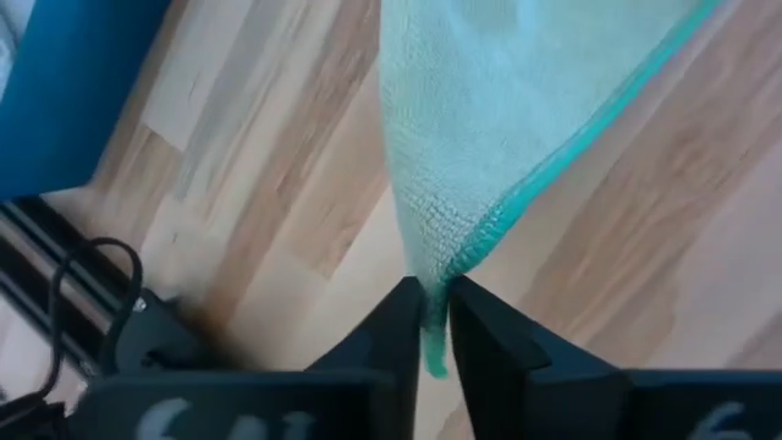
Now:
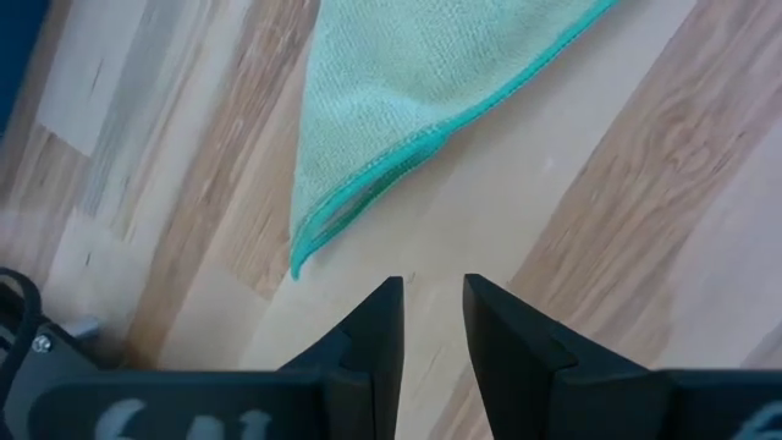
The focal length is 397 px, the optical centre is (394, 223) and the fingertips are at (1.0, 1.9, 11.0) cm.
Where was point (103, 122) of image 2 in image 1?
[196, 122]
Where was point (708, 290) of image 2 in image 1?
[708, 288]
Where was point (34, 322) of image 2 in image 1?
[137, 290]
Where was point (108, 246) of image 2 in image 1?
[192, 227]
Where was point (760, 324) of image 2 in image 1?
[752, 319]
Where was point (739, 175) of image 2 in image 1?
[741, 189]
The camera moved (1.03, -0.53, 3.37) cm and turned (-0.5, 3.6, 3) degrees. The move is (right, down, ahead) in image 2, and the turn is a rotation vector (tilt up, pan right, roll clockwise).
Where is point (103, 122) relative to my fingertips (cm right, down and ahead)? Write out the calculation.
Same point in image 1: (196, 122)
Lens distortion: small
With the camera's turn undone = (196, 122) rotated by (0.5, -3.6, -3) degrees = (158, 126)
Disparity in x = 158 - 103 = 55 px
Pixels from centre = 158 - 394 = -236 px
Depth = (focal length * move right - pixels from centre * move ahead) / disparity = (397 * 1.03 - (-236) * 3.37) / 55 = (408.91 - (-795.32)) / 55 = 1204.23 / 55 = 21.9 cm
Right of the camera ≈ -16.3 cm
Down from the camera ≈ -5.6 cm
Offset = (right, down, depth) - fingertips = (-16.3, -5.6, 21.9) - (1.0, 1.9, 11.0) = (-17.3, -7.5, 10.9) cm
Between the fingers? no
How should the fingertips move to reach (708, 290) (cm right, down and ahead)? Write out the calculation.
Same point in image 1: (708, 288)
Lens distortion: small
With the camera's turn undone = (708, 288) rotated by (0.5, -3.6, -3) degrees = (672, 266)
Disparity in x = 672 - 708 = -36 px
Pixels from centre = 672 - 394 = 278 px
Depth = (focal length * move right - pixels from centre * move ahead) / disparity = (397 * 1.03 - 278 * 3.37) / (-36) = (408.91 - 936.86) / (-36) = -527.95 / (-36) = 14.7 cm
Right of the camera ≈ 11.8 cm
Down from the camera ≈ 2.5 cm
Offset = (right, down, depth) - fingertips = (11.8, 2.5, 14.7) - (1.0, 1.9, 11.0) = (10.8, 0.6, 3.7) cm
Between the fingers? no
